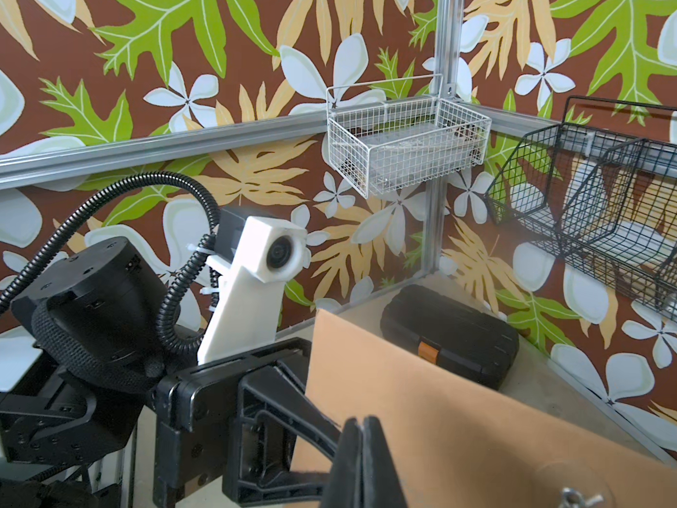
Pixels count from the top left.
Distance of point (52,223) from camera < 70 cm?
yes
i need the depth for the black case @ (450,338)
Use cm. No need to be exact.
about 60 cm
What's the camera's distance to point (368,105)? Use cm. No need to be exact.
about 62 cm
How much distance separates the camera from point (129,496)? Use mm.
about 507 mm
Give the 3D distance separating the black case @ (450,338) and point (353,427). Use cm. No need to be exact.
about 56 cm
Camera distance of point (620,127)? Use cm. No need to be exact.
about 42 cm
